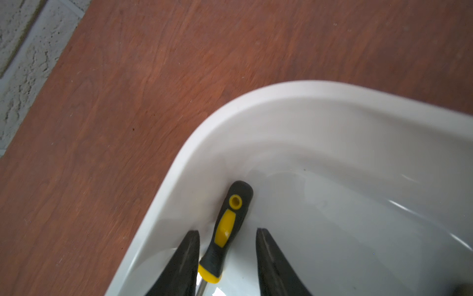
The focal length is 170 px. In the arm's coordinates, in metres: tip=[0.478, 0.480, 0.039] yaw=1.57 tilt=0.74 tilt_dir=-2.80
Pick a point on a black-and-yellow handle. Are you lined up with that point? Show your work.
Black-and-yellow handle: pixel (228, 225)
Spot straight below the gripper: (235, 237)
Gap right in the image ≈ -0.004 m
Gap up in the image ≈ 0.007 m
Image right, in the arm's axes = (cos(yaw), sin(yaw)) = (cos(1.57), sin(1.57)) = (0.001, 1.000)
Image up, in the arm's axes = (-sin(yaw), cos(yaw)) = (-1.000, 0.001)
Move = gap right * image right + gap up * image up = -0.004 * (0.001, 1.000) + 0.007 * (-1.000, 0.001) = (-0.007, -0.004) m
Goal = tip + move = (0.478, 0.480) + (-0.007, -0.004) = (0.471, 0.476) m
Length of the move = sqrt((-0.007)^2 + (-0.004)^2) = 0.008 m
Lined up (within 0.02 m)? 0.008 < 0.02, so yes
